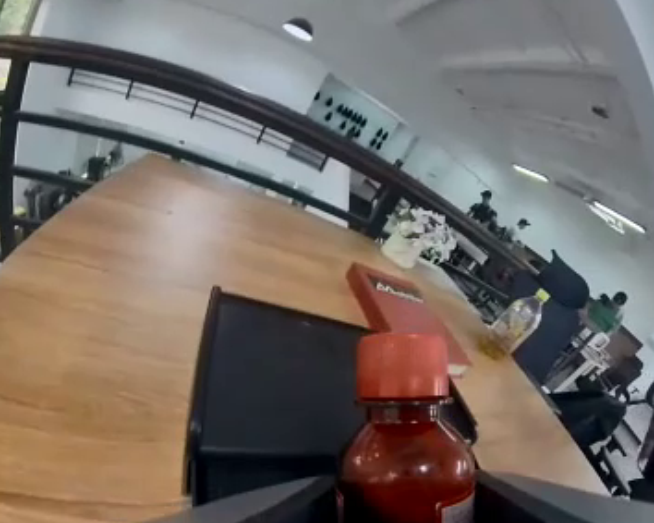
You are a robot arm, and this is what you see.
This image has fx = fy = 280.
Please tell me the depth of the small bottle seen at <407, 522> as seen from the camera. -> 6.1 cm
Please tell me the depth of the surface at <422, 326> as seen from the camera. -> 44.9 cm
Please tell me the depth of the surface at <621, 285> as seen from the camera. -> 333.2 cm
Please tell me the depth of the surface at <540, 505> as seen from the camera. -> 4.3 cm
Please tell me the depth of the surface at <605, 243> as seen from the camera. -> 371.5 cm
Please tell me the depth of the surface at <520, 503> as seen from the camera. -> 4.8 cm
